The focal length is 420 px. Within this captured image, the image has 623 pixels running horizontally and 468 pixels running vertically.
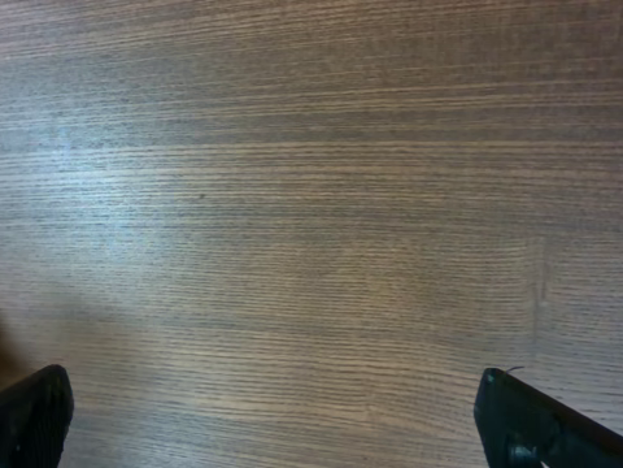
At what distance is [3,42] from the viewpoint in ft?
0.765

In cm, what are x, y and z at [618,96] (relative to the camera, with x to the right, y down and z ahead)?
(13.6, -6.1, 19.8)

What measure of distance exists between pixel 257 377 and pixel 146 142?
0.143 metres

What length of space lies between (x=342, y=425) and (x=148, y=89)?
20.9 centimetres

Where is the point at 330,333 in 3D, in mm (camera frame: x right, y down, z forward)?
(9, 52, 221)

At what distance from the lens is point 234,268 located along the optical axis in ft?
0.738

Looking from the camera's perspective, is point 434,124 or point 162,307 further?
point 162,307

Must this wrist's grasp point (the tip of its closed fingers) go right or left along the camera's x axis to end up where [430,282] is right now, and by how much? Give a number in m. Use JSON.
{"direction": "right", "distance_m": 0.067}

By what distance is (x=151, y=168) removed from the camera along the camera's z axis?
0.744 ft

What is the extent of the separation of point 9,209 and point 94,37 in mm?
115

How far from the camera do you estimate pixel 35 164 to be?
0.236 meters

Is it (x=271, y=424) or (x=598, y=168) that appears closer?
(x=598, y=168)

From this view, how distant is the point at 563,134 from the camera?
20.2cm

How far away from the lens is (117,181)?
0.754 feet

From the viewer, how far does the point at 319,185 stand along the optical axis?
0.710 ft

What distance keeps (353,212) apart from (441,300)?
61 millimetres

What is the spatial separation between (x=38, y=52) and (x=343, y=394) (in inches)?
10.21

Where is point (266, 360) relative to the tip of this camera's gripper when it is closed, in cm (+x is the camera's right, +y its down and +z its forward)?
(-1.6, 3.4, 13.2)

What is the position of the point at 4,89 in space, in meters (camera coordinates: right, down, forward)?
(-0.184, -0.087, 0.235)

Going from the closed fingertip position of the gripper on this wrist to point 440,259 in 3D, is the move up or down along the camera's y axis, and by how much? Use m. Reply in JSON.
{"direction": "up", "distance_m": 0.022}

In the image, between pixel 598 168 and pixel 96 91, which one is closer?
pixel 598 168

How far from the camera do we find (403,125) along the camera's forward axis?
8.25 inches

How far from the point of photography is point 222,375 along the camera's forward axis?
230mm

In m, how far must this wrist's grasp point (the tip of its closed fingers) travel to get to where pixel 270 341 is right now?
0.134

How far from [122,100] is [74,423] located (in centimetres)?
19.5
